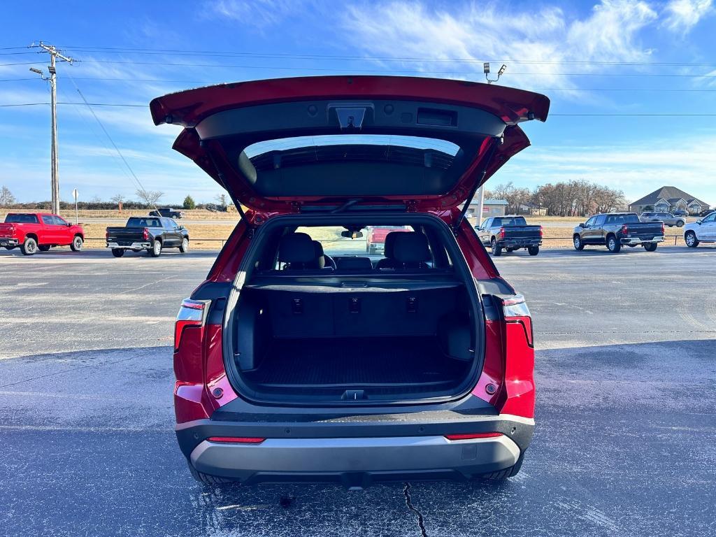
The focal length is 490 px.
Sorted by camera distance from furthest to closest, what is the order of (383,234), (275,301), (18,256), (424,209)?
(18,256), (383,234), (275,301), (424,209)

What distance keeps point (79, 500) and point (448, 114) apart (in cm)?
289

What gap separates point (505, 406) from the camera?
235 centimetres

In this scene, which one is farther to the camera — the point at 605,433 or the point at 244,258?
the point at 605,433

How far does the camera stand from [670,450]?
3.32 meters

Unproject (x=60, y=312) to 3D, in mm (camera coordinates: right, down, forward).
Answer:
(-4969, 742, 8133)

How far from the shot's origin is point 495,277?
106 inches

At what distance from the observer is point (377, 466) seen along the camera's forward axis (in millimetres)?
2168

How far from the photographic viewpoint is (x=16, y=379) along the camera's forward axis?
4793 millimetres

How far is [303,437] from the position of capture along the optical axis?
2.20 m

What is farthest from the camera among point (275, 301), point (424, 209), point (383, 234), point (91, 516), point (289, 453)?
point (383, 234)

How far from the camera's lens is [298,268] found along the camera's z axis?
12.8 feet

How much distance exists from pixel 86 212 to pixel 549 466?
237ft

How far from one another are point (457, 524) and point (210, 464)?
130 centimetres

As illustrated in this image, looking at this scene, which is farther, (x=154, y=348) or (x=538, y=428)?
(x=154, y=348)

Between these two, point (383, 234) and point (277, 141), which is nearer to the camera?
point (277, 141)

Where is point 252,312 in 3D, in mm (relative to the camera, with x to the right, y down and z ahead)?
(-656, 271, 3016)

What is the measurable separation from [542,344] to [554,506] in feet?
12.0

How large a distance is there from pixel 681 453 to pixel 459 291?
1853 mm

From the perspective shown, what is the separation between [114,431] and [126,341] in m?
2.85

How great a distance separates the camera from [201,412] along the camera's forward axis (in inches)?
91.4

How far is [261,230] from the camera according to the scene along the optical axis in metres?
2.80

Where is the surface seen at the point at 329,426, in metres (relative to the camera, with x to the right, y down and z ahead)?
(-0.13, 0.72, 2.21)
